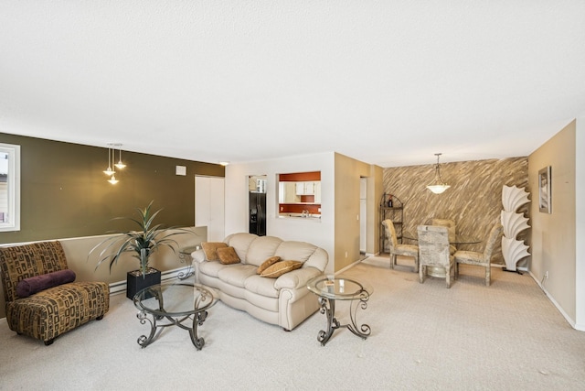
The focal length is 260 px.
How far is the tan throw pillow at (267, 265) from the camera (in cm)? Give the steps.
Endpoints: (256, 273), (280, 257)
True size ≈ 39.3 cm
Apparent size = √((280 - 256)² + (273 - 257)²) = 29 px
Depth = focal length × true size / apparent size = 260 × 39.3 / 29 = 352.3 cm
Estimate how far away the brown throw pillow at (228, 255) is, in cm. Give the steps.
Endpoints: (217, 255), (238, 255)
True size ≈ 34.7 cm
Apparent size = 238 - 217 = 21 px
Depth = focal length × true size / apparent size = 260 × 34.7 / 21 = 429.6 cm
